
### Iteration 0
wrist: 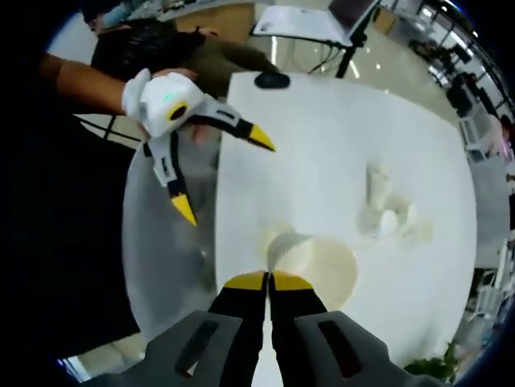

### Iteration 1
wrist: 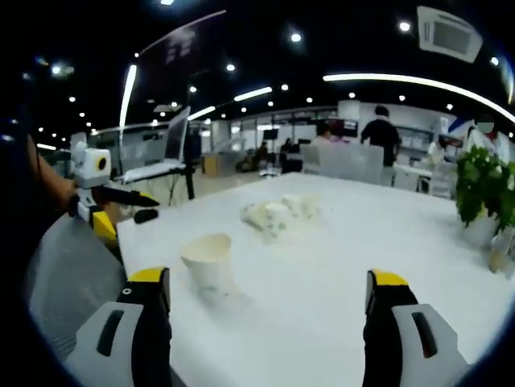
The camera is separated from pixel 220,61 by 252 cm.
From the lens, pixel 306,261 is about 31 cm away.
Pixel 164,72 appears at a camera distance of 52 cm.
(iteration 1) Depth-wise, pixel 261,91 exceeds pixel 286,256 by 363 cm.
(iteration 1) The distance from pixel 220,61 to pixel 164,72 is 294 cm.
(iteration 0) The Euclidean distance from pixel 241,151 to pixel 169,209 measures 20 cm.
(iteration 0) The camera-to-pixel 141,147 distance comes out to 21 cm.
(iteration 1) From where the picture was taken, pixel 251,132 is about 544 cm away.
